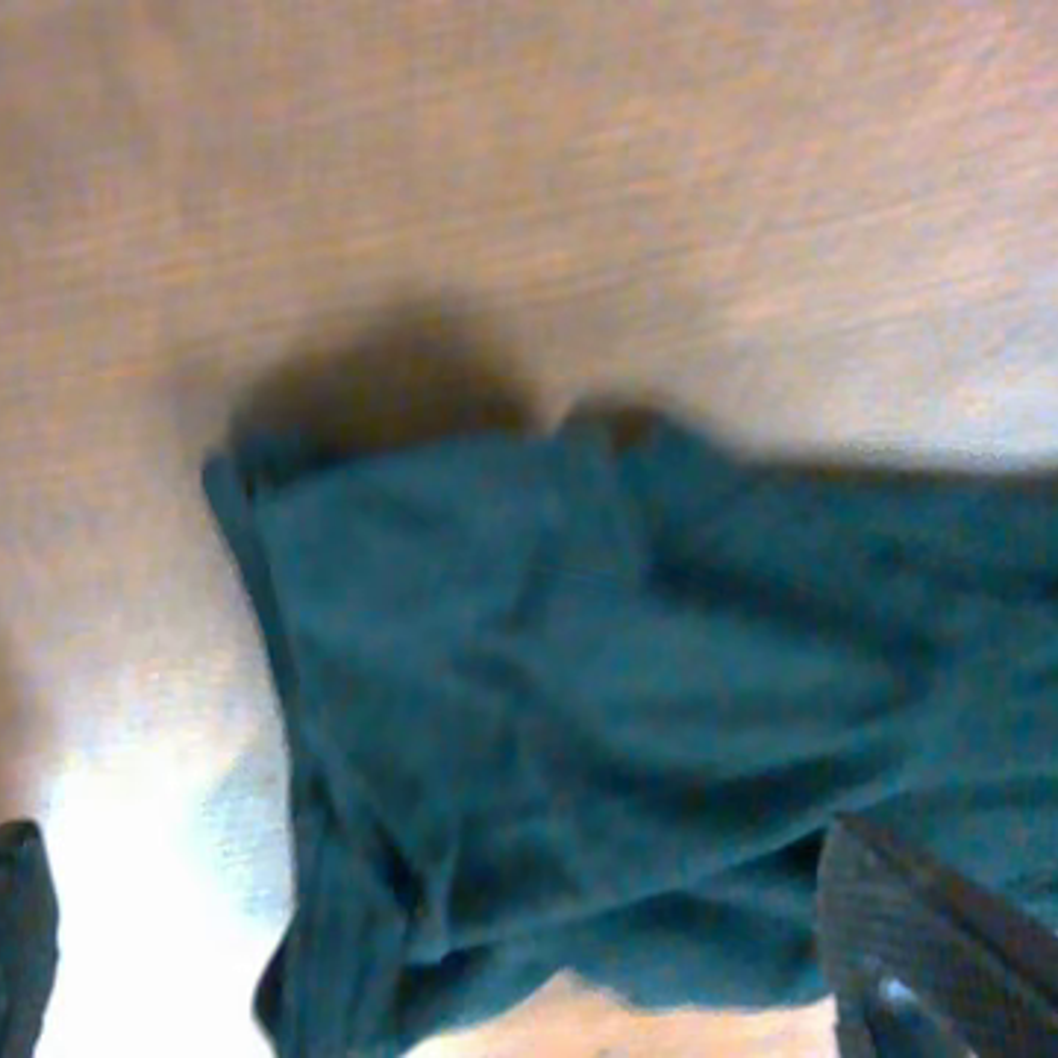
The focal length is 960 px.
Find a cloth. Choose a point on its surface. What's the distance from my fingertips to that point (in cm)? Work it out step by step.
Where the fingertips would meet: at (433, 868), depth ≈ 9.5 cm
Cloth: at (648, 650), depth ≈ 20.9 cm
Ahead = object depth - fingertip depth = 20.9 - 9.5 = 11.4 cm
Right of the fingertips ≈ 4.6 cm
Down from the fingertips ≈ -0.7 cm
Total distance = √(ahead² + right² + down²) = √(11.4² + 4.6² + (-0.7)²) = 12.3 cm
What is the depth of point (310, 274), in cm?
21.5
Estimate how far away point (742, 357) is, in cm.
21.4
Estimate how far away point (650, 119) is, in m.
0.20
